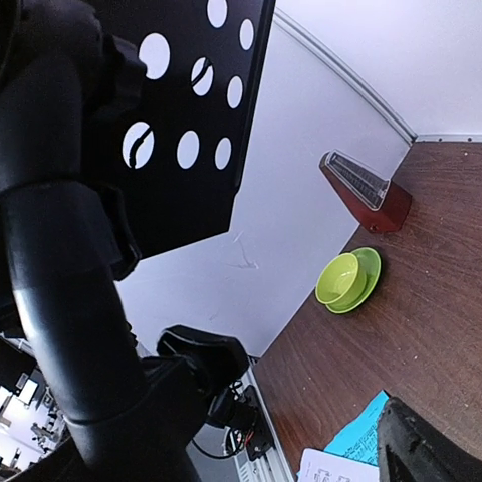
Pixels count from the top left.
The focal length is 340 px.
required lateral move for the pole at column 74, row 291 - Left.
